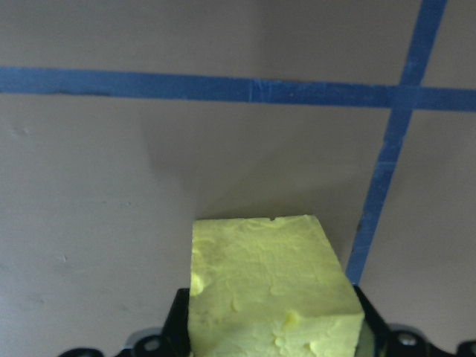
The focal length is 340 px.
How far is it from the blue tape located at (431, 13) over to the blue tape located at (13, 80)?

160 millimetres

